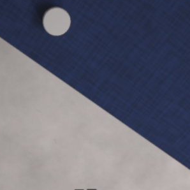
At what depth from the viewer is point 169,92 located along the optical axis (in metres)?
0.36

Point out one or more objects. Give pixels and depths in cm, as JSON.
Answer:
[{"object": "cylinder", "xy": [56, 21], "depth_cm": 29.5}]

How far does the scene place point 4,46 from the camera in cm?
31.5

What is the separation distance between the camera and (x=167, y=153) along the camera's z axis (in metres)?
0.38

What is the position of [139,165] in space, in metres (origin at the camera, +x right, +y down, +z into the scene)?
(0.050, 0.080, 0.379)

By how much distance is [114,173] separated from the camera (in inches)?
14.84

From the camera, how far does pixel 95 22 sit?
0.32 m

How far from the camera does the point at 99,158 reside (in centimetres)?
36.8

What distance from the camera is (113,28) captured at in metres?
0.33

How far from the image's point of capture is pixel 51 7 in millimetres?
312
